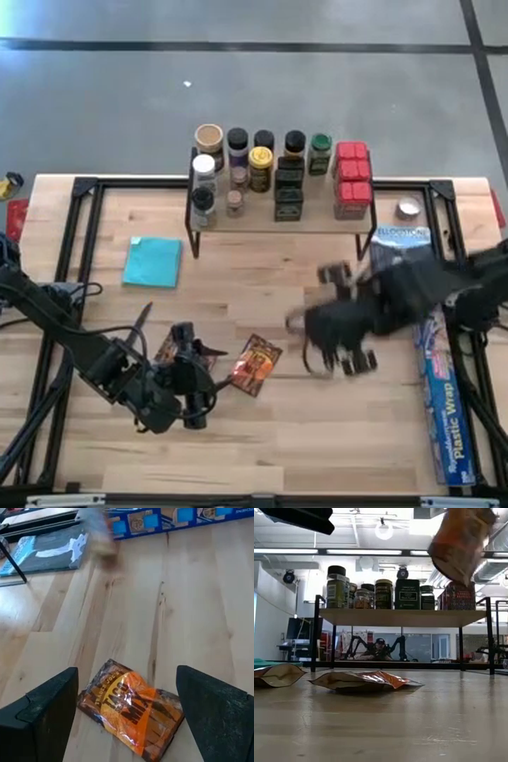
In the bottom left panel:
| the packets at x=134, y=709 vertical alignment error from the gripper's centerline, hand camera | down: 0.107 m |
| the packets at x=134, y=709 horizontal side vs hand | right |
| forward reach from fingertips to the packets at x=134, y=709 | 0.114 m |
